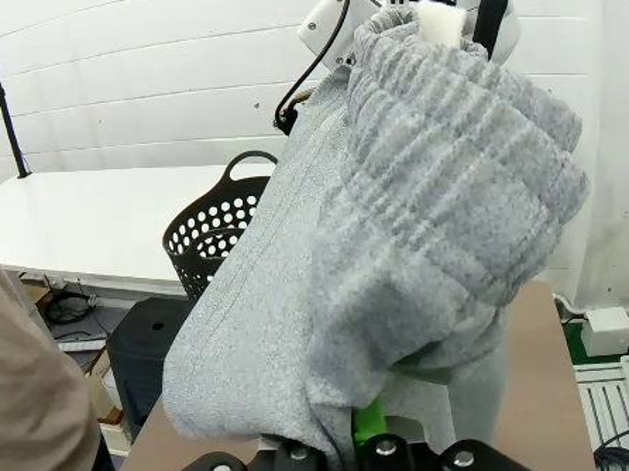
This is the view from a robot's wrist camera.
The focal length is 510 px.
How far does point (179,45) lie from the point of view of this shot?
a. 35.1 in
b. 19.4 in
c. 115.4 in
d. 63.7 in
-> d
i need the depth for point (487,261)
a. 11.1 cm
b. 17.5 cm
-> a
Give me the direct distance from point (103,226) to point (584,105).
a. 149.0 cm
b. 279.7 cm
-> a
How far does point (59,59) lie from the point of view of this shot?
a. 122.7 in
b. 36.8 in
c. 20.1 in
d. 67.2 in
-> d
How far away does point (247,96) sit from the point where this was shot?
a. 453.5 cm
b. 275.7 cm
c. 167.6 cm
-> c
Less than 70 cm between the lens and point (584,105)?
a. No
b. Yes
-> a
